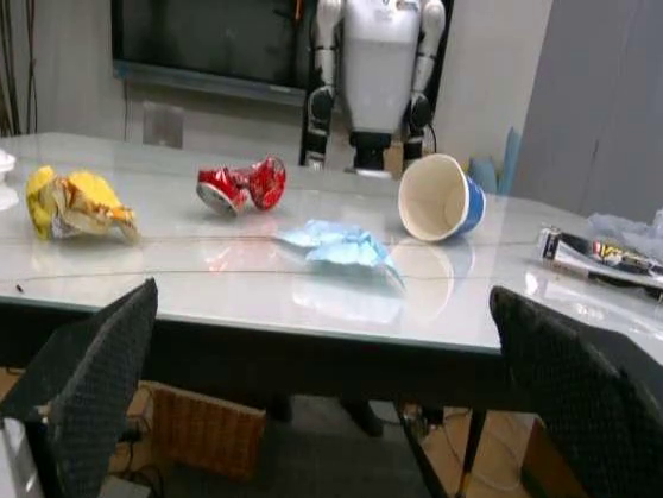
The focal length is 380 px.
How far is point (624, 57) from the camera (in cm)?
129.5
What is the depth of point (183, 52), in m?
2.22
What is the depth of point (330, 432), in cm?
128.6
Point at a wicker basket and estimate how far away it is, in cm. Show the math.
Location: (207, 433)
Edge pixels: (154, 420), (258, 447)
Size in the image = sqrt((258 - 154)^2 + (447 - 420)^2) = 107 px
Actual size: about 28.8 cm
Distance from the camera = focal length * actual size / size in the image = 380 * 28.8 / 107 = 102.3 cm
